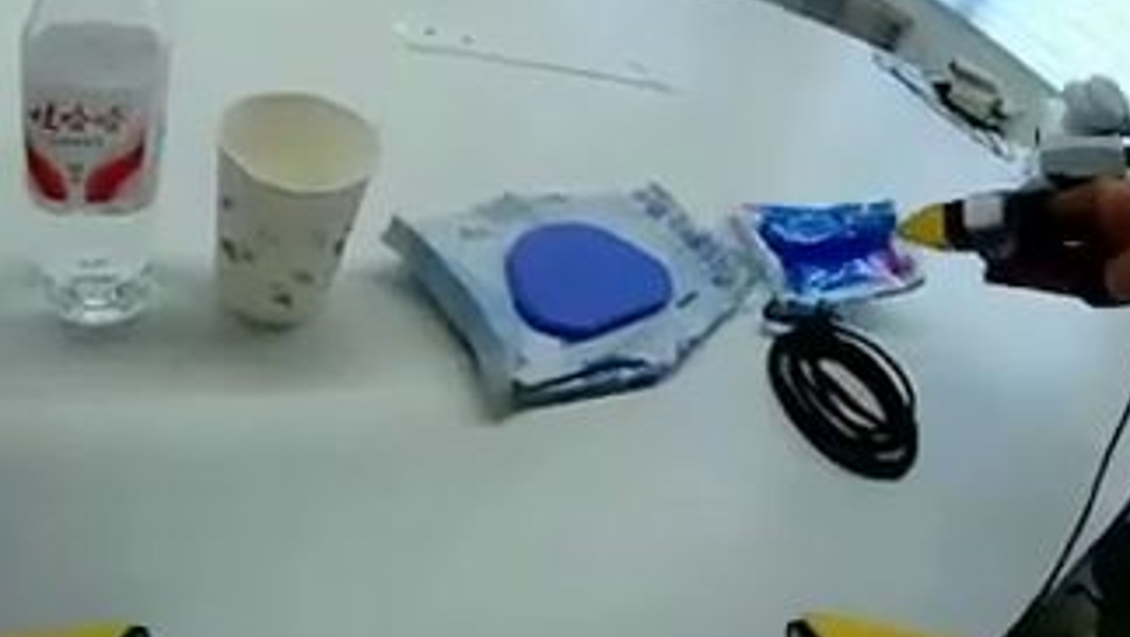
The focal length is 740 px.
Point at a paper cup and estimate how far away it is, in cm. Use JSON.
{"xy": [292, 204], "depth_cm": 25.3}
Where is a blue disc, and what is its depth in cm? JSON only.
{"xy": [571, 288], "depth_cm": 37.2}
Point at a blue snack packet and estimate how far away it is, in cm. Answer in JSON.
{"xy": [834, 246], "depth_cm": 46.0}
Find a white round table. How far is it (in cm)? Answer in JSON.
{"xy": [379, 596], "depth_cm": 23.2}
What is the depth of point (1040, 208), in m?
0.36
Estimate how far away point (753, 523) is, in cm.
30.5
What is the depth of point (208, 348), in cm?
28.6
